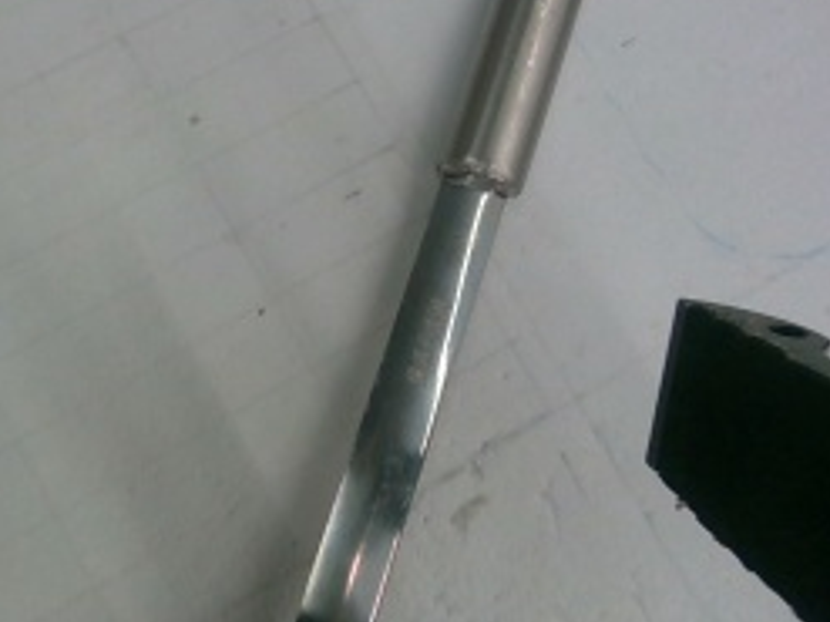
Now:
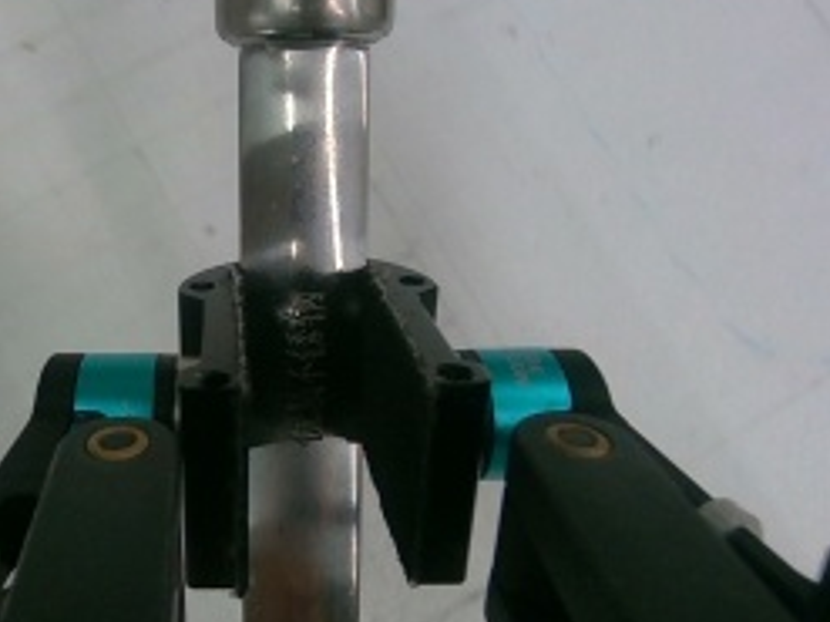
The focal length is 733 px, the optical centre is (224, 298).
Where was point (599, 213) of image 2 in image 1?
[575, 112]
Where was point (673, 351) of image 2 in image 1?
[642, 245]
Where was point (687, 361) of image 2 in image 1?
[654, 255]
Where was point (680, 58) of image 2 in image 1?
out of view
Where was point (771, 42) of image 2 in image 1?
out of view
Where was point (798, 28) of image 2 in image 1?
out of view
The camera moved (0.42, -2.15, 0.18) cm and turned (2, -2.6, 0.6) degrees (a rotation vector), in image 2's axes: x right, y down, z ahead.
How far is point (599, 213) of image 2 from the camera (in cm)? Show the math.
Same point in image 1: (575, 112)
Lens distortion: small
With the camera's turn undone = (575, 112) rotated by (-2, 2.6, -0.6) degrees = (612, 131)
Disparity in y = 131 - 213 = -82 px
Pixels from centre = 131 - 298 = -167 px
Depth = (focal length · move down - pixels from centre · move ahead) / disparity = (733 · (-2.15) - (-167) · 0.18) / (-82) = (-1575.95 - (-30.06)) / (-82) = -1545.89 / (-82) = 18.9 cm
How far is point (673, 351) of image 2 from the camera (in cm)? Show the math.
Same point in image 1: (642, 245)
Lens distortion: small
With the camera's turn undone = (642, 245) rotated by (-2, 2.6, -0.6) degrees = (686, 265)
Disparity in y = 265 - 351 = -86 px
Pixels from centre = 265 - 298 = -33 px
Depth = (focal length · move down - pixels from centre · move ahead) / disparity = (733 · (-2.15) - (-33) · 0.18) / (-86) = (-1575.95 - (-5.94)) / (-86) = -1570.01 / (-86) = 18.3 cm
